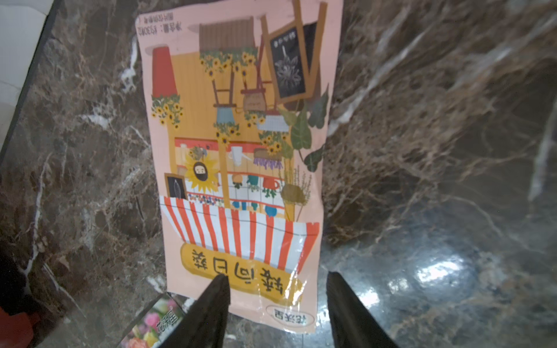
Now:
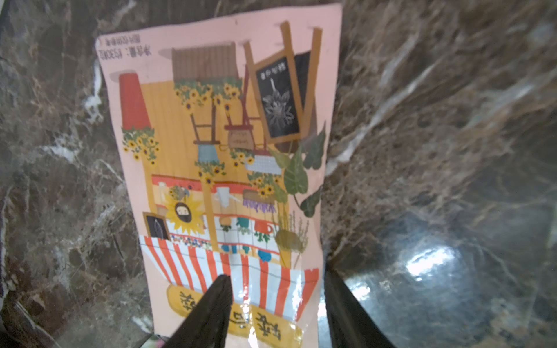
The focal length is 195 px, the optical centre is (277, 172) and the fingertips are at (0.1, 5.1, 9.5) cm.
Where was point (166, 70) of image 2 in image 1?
[193, 43]
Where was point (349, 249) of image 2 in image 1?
[347, 206]
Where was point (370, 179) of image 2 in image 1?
[367, 138]
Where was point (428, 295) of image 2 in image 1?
[420, 250]
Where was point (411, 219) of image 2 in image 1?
[404, 175]
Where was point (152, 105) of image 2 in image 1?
[179, 74]
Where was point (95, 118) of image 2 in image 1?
[129, 88]
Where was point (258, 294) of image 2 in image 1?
[263, 249]
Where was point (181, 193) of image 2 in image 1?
[199, 153]
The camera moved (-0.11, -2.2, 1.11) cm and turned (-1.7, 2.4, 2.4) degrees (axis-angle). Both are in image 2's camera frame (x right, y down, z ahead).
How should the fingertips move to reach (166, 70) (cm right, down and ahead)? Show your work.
Match in image 1: (193, 43)
Lens distortion: small
With the camera's turn undone = (193, 43) rotated by (1.7, -2.4, -2.4) degrees = (176, 36)
Shift in y = 36 - 70 = -34 px
Pixels from centre = 36 - 172 = -136 px
Depth = (focal length * move down - pixels from centre * move ahead) / shift = (195 * (-2.2) - (-136) * 1.11) / (-34) = (-429 - (-150.96)) / (-34) = -278.04 / (-34) = 8.2 cm
Right of the camera ≈ -4.7 cm
Down from the camera ≈ -4.0 cm
Offset = (right, down, depth) - fingertips = (-4.7, -4.0, 8.2) - (0.1, 5.1, 9.5) = (-4.8, -9.1, -1.3) cm
Would the fingertips close on that exact spot? no
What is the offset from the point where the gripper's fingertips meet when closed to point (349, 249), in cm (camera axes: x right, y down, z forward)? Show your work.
Match in image 1: (347, 206)
Lens distortion: small
With the camera's turn undone = (347, 206) rotated by (1.7, -2.4, -2.4) degrees = (339, 197)
Shift in y = 197 - 249 = -52 px
Pixels from centre = 197 - 172 = 25 px
Depth = (focal length * move down - pixels from centre * move ahead) / shift = (195 * (-2.2) - 25 * 1.11) / (-52) = (-429 - 27.75) / (-52) = -456.75 / (-52) = 8.8 cm
Right of the camera ≈ 3.3 cm
Down from the camera ≈ 3.2 cm
Offset = (right, down, depth) - fingertips = (3.3, 3.2, 8.8) - (0.1, 5.1, 9.5) = (3.2, -1.9, -0.7) cm
Would the fingertips close on that exact spot? no
